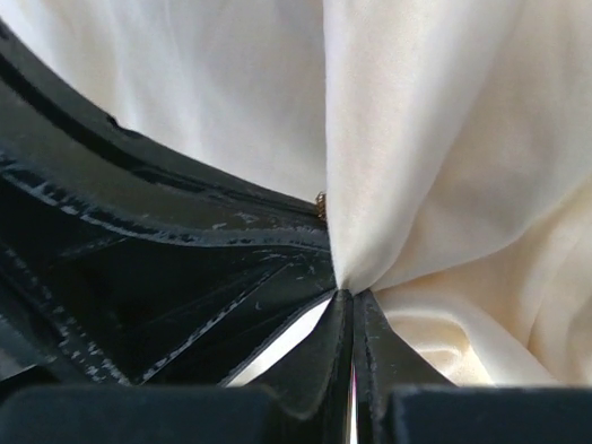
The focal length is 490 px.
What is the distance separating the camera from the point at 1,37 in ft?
0.327

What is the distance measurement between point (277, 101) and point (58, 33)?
134mm

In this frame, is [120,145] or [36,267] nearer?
[36,267]

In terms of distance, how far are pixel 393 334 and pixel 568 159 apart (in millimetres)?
66

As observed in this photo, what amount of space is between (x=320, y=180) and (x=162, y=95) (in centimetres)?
8.5

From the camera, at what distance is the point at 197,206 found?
11.4 cm

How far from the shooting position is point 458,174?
0.128 meters

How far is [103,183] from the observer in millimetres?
93

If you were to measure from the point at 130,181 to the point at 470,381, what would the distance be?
12.1 centimetres

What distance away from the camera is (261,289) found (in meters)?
0.137

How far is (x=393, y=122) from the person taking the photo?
11.8 centimetres

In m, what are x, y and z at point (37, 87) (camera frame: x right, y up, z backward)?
(-0.048, 0.025, -0.100)

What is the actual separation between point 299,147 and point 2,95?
0.111 metres

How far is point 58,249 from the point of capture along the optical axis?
0.093 m

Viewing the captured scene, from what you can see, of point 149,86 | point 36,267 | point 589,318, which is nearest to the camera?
point 36,267

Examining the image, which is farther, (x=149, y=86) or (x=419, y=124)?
(x=149, y=86)

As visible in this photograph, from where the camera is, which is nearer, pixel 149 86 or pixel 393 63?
pixel 393 63

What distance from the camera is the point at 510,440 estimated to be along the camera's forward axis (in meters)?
0.029

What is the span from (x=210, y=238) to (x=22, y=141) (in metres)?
0.041

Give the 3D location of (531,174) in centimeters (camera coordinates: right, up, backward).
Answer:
(6.3, 1.3, -12.4)

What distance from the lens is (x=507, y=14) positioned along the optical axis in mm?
113

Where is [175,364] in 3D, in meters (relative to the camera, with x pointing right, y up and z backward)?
(-0.030, -0.036, -0.126)

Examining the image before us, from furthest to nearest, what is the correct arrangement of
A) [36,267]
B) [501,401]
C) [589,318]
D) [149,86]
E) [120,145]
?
1. [149,86]
2. [589,318]
3. [120,145]
4. [36,267]
5. [501,401]
